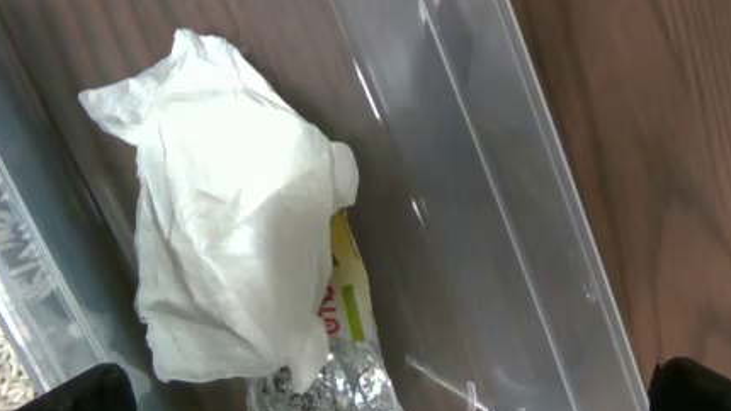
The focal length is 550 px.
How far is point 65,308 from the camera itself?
199mm

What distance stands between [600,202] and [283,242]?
0.172 metres

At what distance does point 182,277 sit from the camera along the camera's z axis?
0.626ft

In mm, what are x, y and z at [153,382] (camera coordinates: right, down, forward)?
(-78, 66, 210)

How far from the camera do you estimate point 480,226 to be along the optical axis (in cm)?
19.7

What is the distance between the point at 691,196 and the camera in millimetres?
293

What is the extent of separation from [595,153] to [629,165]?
23mm

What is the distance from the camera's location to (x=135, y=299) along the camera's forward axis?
0.206 meters

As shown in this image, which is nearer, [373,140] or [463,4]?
[463,4]

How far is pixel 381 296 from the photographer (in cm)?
23.7

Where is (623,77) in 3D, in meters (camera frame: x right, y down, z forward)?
(0.133, -0.066, 0.275)

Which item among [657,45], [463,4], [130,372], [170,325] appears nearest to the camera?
[463,4]

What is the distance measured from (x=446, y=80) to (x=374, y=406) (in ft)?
0.415

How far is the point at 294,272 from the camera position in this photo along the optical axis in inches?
7.44

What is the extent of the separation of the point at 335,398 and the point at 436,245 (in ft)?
0.248

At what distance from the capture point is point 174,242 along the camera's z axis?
19.2cm

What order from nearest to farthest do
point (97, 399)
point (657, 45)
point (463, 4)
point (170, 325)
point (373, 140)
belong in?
point (97, 399)
point (463, 4)
point (170, 325)
point (373, 140)
point (657, 45)

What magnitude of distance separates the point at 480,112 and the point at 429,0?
37 mm

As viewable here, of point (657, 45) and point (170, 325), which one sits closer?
point (170, 325)

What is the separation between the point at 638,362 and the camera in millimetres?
287

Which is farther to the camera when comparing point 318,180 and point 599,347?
point 318,180

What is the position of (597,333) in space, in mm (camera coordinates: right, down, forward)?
(71, 39, 165)

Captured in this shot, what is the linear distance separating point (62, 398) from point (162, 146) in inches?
4.82
